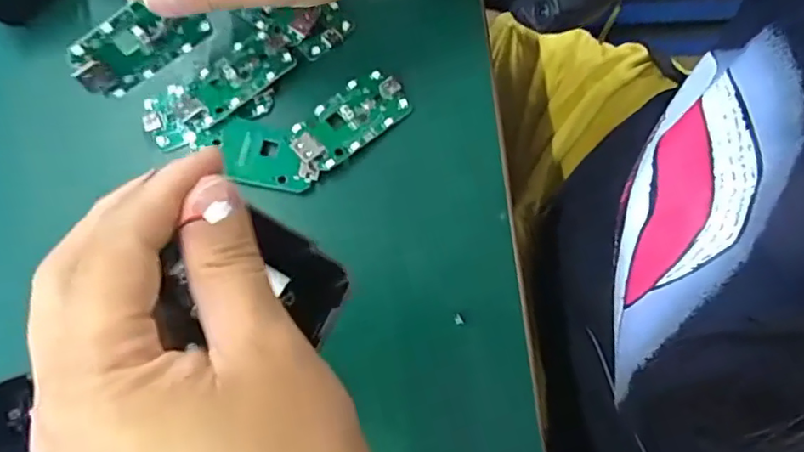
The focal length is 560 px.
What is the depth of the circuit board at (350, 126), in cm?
28.5
